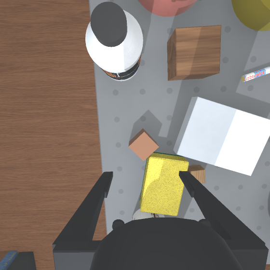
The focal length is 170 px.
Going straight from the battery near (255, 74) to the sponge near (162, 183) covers 0.233 metres.
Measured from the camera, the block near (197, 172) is 0.288 metres away.
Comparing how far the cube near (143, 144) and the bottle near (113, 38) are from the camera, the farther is the cube.
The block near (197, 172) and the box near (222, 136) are 0.073 metres apart.
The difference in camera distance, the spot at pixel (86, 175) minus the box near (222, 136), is 0.798 metres.
